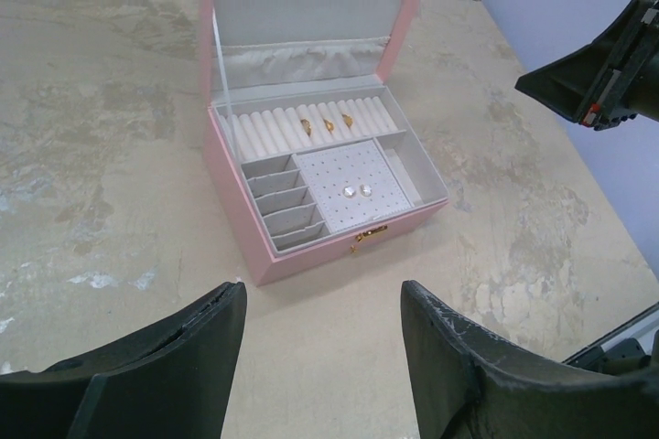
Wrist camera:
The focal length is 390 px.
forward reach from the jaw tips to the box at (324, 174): 23.4 centimeters.
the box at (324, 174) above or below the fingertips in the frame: Above.
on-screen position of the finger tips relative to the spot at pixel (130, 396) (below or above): Above.
